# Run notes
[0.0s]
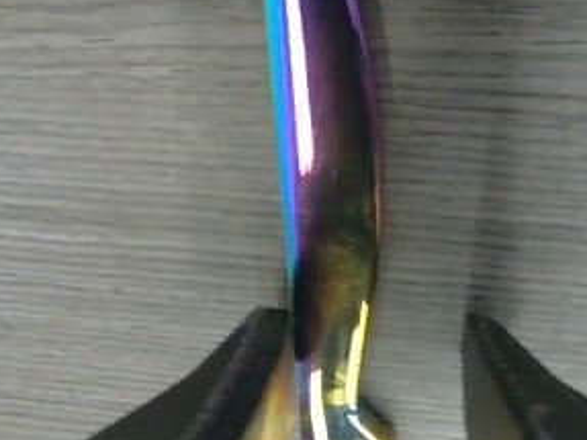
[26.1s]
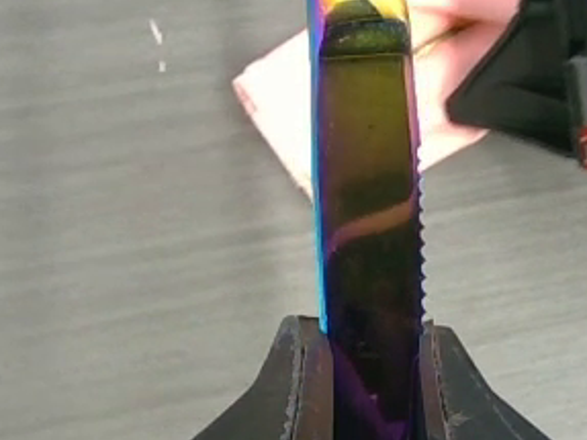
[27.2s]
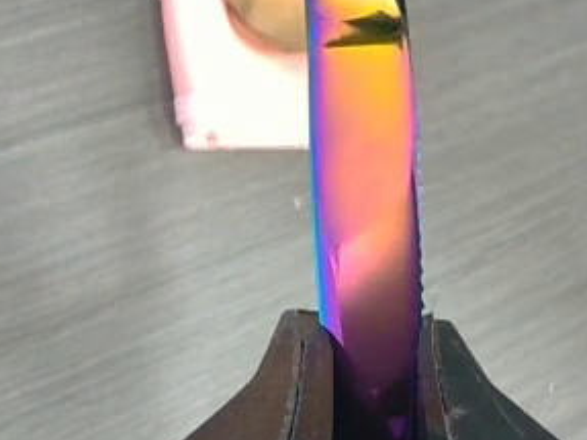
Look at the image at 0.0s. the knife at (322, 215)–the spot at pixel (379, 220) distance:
10 mm
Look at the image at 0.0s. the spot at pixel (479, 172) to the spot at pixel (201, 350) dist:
68 mm
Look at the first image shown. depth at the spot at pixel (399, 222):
142 mm
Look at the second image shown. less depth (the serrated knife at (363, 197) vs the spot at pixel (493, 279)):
the serrated knife at (363, 197)
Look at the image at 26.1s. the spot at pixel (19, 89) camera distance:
392 mm
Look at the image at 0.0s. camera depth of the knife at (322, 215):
138 mm
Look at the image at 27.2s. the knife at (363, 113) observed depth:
139 mm
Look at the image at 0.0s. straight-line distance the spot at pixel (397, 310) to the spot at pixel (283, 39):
55 mm
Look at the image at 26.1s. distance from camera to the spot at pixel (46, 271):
376 mm
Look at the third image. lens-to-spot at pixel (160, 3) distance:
311 mm
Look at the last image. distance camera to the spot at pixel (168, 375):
300 mm
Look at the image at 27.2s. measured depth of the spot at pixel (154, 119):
307 mm
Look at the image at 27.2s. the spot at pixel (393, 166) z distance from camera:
137 mm
